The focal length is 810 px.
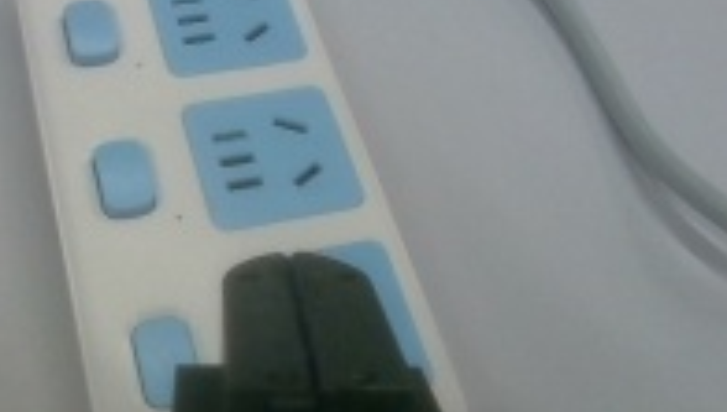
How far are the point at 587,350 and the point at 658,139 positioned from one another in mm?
68

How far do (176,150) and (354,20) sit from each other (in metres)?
0.091

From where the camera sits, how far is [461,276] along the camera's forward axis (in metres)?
0.207

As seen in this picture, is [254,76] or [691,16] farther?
[691,16]

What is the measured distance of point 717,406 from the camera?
0.205 m

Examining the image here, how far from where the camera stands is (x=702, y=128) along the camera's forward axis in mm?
252

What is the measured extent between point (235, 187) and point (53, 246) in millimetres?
50

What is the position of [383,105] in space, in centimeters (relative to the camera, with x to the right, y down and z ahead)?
(0.4, -2.7, 23.0)

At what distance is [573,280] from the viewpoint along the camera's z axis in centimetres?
21.4

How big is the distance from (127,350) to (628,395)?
12.0cm

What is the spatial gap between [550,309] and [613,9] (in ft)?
0.361

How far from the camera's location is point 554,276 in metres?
0.214

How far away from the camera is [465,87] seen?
0.788ft

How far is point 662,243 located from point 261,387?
0.169 m

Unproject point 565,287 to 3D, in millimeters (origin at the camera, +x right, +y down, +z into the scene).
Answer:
(49, 21, 213)

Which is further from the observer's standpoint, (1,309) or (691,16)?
(691,16)

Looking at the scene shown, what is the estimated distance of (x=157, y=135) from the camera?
17.4 centimetres

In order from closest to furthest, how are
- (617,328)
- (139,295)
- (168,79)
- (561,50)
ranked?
(139,295) → (168,79) → (617,328) → (561,50)

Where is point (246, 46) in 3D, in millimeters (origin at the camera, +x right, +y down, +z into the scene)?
(-28, -38, 192)

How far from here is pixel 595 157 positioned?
0.237 meters

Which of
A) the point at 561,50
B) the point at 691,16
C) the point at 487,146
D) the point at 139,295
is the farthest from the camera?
the point at 691,16

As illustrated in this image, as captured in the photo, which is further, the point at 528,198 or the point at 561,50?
the point at 561,50

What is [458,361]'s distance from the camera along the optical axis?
19.5cm
